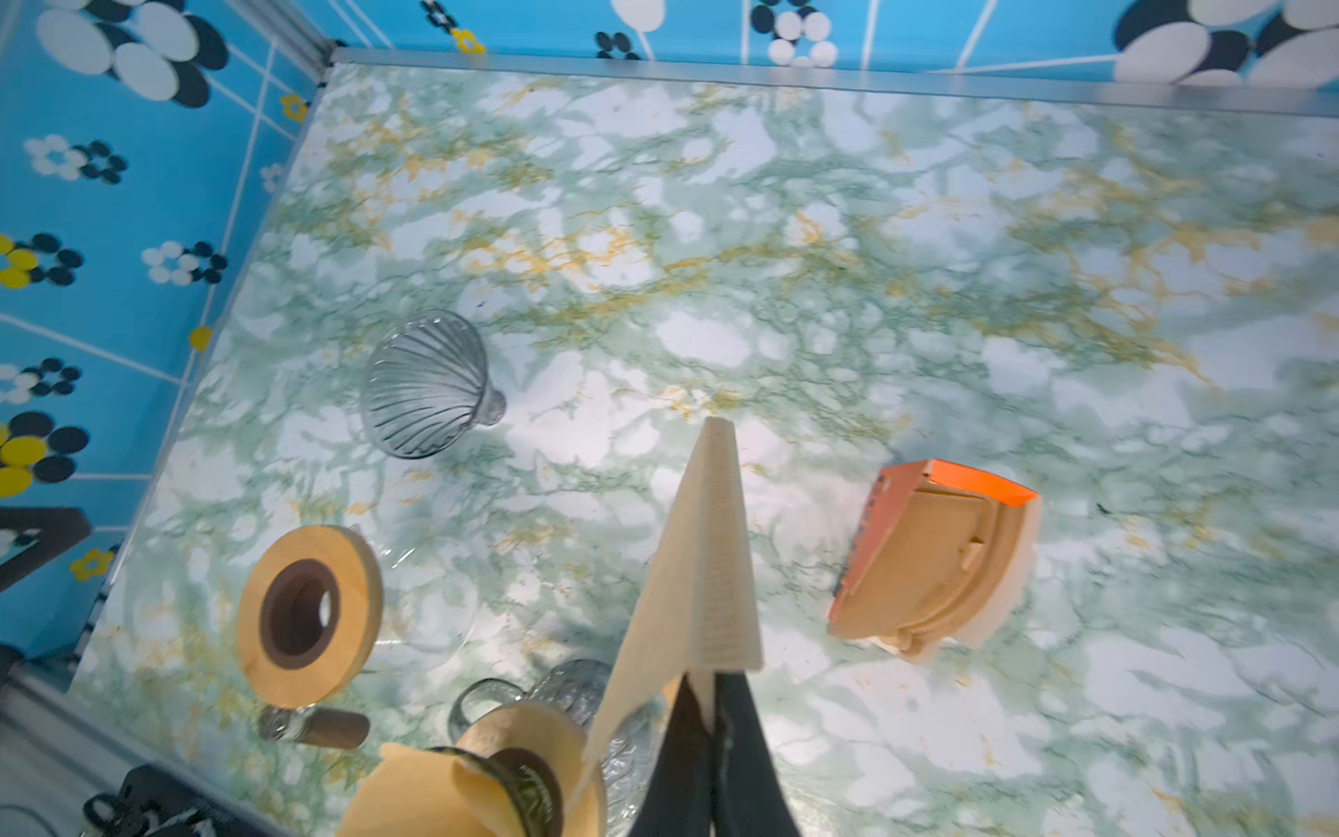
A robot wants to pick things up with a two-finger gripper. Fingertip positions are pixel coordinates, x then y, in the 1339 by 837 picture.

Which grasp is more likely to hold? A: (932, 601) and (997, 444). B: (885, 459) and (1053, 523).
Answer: B

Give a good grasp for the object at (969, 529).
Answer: [[847, 544], [1011, 624]]

